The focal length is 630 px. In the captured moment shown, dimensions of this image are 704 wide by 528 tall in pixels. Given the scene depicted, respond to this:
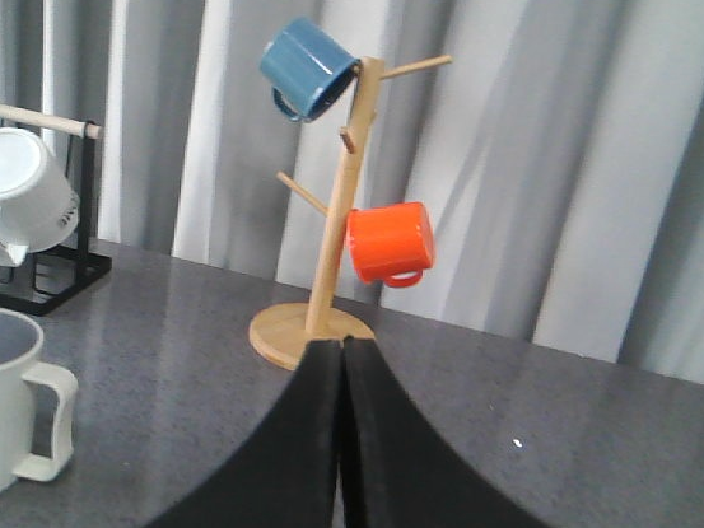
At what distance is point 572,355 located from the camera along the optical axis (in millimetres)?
727

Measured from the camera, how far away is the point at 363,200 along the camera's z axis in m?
0.715

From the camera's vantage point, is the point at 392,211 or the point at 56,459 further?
the point at 392,211

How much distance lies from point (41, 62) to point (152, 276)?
28.9 cm

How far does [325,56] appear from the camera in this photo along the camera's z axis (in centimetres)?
53.3

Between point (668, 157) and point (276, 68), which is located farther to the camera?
point (668, 157)

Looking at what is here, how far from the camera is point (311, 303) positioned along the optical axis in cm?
63.2

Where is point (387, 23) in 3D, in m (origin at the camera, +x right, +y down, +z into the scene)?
(0.037, -0.247, 0.634)

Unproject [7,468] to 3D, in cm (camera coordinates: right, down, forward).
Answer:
(-21.6, 12.8, 39.8)

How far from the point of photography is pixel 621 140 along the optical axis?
2.094 ft

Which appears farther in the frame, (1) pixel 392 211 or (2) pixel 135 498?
(1) pixel 392 211

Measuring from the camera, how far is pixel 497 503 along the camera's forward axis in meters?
0.064

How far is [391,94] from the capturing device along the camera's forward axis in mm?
684

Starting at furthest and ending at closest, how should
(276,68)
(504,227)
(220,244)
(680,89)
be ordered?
(220,244) > (504,227) > (680,89) > (276,68)

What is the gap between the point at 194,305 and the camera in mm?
671

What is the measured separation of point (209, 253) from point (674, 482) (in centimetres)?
53.8

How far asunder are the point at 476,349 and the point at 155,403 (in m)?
0.349

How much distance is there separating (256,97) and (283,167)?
3.50 inches

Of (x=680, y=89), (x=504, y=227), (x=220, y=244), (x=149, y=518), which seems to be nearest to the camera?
(x=149, y=518)

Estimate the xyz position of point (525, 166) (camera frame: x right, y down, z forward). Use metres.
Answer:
(0.185, -0.105, 0.672)

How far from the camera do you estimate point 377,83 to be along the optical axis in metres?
0.545

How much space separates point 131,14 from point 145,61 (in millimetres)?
54

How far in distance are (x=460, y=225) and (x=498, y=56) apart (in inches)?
7.15
